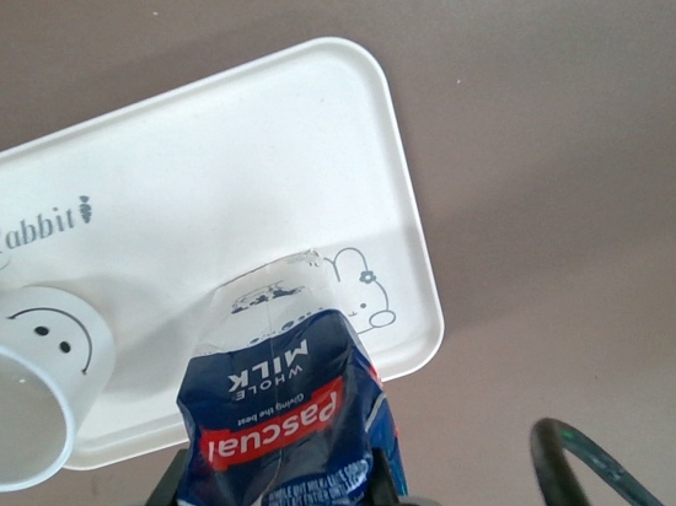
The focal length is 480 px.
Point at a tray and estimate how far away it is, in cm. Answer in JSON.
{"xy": [187, 184], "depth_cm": 28.2}
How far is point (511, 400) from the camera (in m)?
0.362
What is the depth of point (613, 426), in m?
0.378
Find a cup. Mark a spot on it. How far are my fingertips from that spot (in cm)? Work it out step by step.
Where the fingertips would meet: at (280, 469), depth ≈ 16.4 cm
Cup: at (15, 382), depth ≈ 29.5 cm
Forward = object depth − fingertip depth = 29.5 − 16.4 = 13.1 cm
Right of the fingertips ≈ -17.4 cm
Down from the fingertips ≈ -0.6 cm
Distance = √(forward² + right² + down²) = √(13.1² + (-17.4)² + (-0.6)²) = 21.8 cm
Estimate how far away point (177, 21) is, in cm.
25.5
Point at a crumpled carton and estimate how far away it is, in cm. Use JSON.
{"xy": [278, 419], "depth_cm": 14.1}
